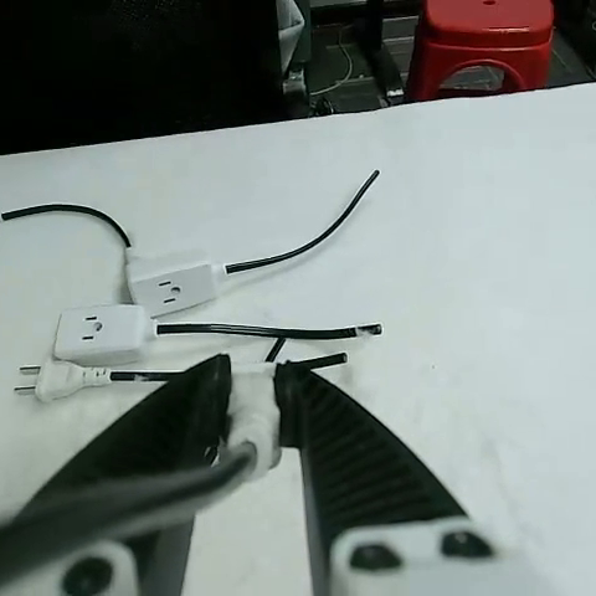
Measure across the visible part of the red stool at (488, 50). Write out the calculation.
True size ~ 27.7 cm
Endpoints: (414, 50), (550, 50)
Size in the image = 550 - 414 = 136 px
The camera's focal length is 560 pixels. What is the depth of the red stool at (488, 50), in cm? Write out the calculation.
Distance = focal length * true size / size in the image = 560 * 27.7 / 136 = 114.1 cm
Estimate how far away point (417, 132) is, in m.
0.434
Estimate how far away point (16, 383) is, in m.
0.321
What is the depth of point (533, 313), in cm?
31.6
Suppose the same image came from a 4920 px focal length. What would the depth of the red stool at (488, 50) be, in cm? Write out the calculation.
Distance = focal length * true size / size in the image = 4920 * 27.7 / 136 = 1002.1 cm
